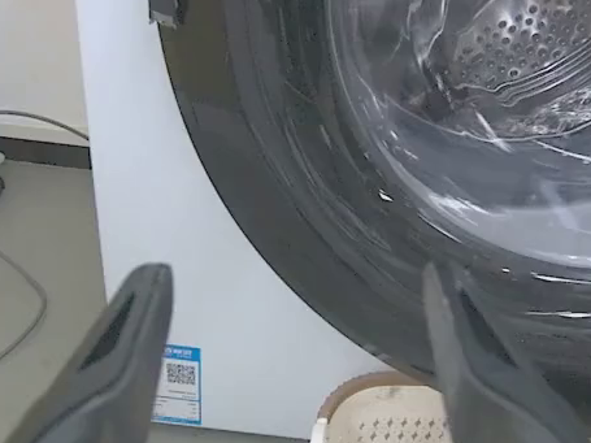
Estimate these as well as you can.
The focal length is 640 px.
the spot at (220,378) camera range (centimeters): 59.1
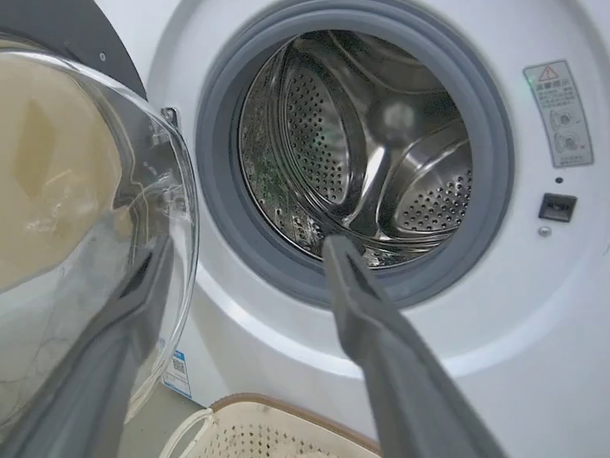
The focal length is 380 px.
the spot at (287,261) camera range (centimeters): 51.7
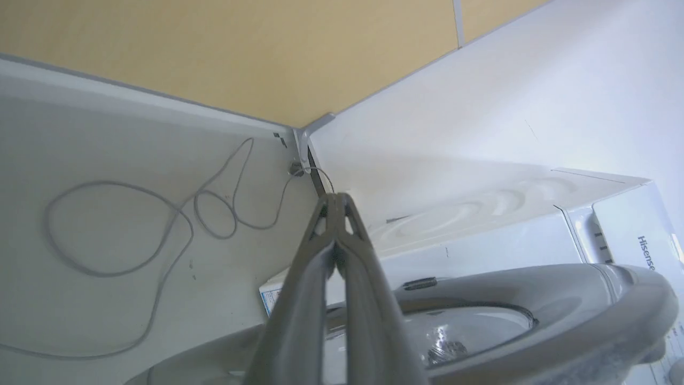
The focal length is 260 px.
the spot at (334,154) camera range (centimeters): 122.6
